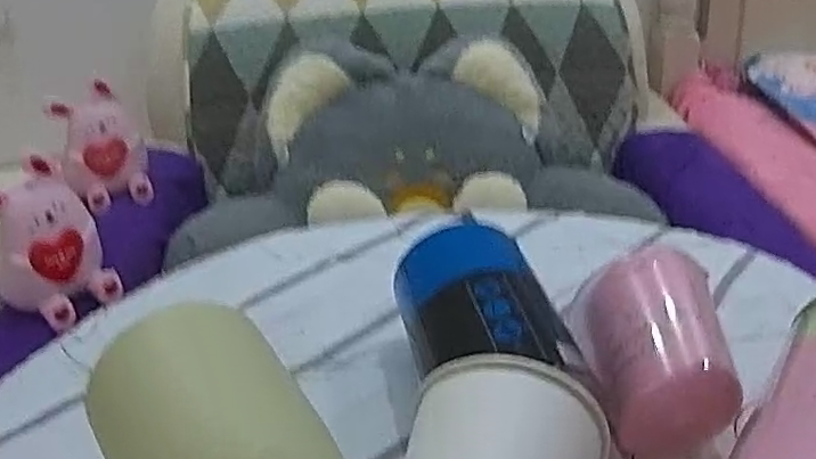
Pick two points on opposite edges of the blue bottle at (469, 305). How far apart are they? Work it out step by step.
Physical span ~ 5.8 cm
Endpoints: (406, 326), (538, 283)
Apparent span = sqrt((538 - 406)**2 + (326 - 283)**2) = 139 px
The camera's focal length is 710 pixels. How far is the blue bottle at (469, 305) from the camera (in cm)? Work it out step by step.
Depth = focal length * physical span / apparent span = 710 * 5.8 / 139 = 29.6 cm
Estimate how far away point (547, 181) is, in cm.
87.0
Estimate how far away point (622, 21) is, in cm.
96.2
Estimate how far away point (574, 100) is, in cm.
96.4
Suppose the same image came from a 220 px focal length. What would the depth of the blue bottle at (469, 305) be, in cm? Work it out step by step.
Depth = focal length * physical span / apparent span = 220 * 5.8 / 139 = 9.2 cm
